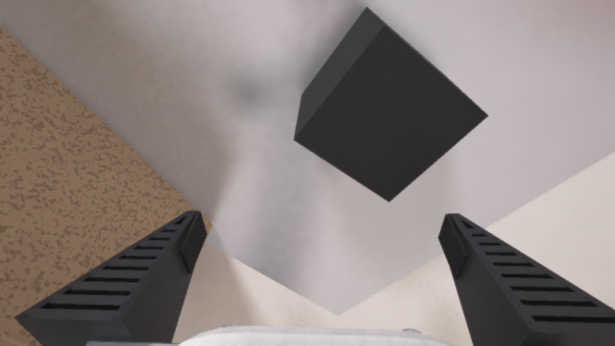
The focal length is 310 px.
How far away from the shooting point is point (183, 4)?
12.6cm

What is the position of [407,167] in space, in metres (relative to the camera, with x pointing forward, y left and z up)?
(0.112, -0.036, 0.002)

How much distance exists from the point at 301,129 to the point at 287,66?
0.150ft

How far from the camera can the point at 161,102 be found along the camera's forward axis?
0.493 feet

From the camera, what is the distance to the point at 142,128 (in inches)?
6.24

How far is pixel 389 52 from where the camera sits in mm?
90

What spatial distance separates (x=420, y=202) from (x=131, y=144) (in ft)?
0.526

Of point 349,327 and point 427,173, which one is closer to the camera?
point 427,173

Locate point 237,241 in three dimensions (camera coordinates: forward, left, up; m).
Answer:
(0.201, 0.045, -0.044)

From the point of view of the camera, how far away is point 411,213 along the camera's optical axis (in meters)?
0.181

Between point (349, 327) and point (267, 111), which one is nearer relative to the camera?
point (267, 111)

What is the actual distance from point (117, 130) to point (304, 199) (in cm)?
10.4

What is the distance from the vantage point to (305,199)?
7.05 inches

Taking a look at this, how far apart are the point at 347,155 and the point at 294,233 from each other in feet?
0.321

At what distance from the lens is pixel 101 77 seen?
14.5 centimetres

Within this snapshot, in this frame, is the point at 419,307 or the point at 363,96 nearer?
the point at 363,96

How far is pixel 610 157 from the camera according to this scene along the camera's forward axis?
15.6 cm
